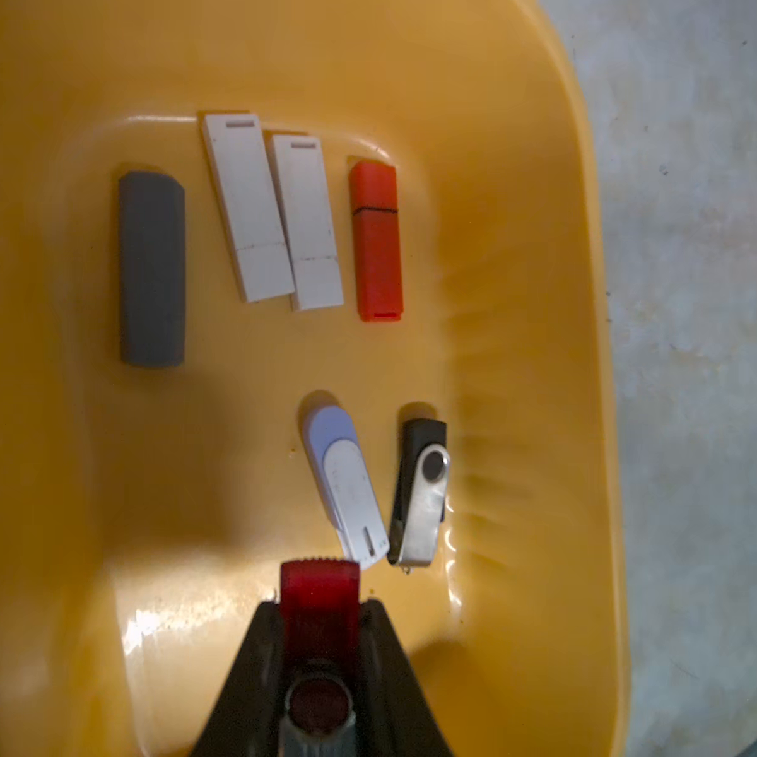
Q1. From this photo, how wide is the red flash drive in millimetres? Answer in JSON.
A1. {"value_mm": 15}

